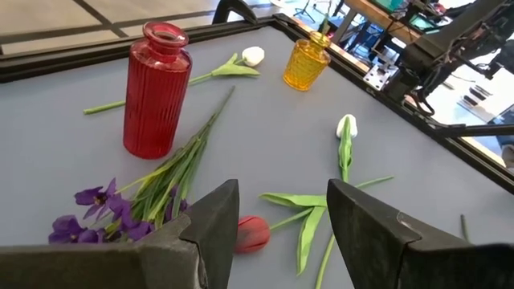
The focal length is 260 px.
- fingertips—the yellow vase at (309, 59) distance in centimeters?
- 41.2cm
- Check whether the green flower stem at (306, 212) lies right of the TCP.
- Yes
- Along the gripper's pointing direction, would the white tulip at (252, 53) lie beyond a 87cm advance?
- No
- From the fingertips, how far forward (along the gripper axis) is the green flower stem at (306, 212) in centimeters?
- 16.5cm
- left/right + up/down from the gripper's centerline to the white tulip at (252, 53)
Give it in centimeters.
- Left 2.5cm; up 5.4cm
- Next target the red bud at (254, 233): what gripper-frame move gets the fingertips there in centimeters?
- Left 1.6cm; down 10.4cm; forward 10.5cm
- In the wrist camera, up or down from the end effector centerline, how far is the green flower stem at (306, 212) in centimeters?
- Down 12.2cm
